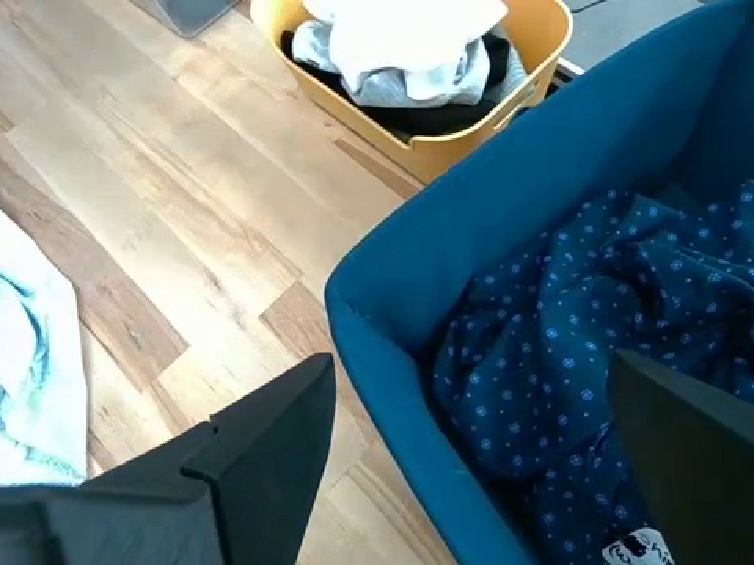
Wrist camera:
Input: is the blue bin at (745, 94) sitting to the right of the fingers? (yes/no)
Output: yes
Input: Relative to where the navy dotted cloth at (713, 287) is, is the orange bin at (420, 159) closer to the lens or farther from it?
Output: farther
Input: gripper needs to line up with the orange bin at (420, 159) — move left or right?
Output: left
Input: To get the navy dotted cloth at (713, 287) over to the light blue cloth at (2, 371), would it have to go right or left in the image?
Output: left
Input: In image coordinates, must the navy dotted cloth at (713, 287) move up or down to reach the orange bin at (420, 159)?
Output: up
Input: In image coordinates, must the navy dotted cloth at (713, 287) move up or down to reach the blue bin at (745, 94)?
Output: up
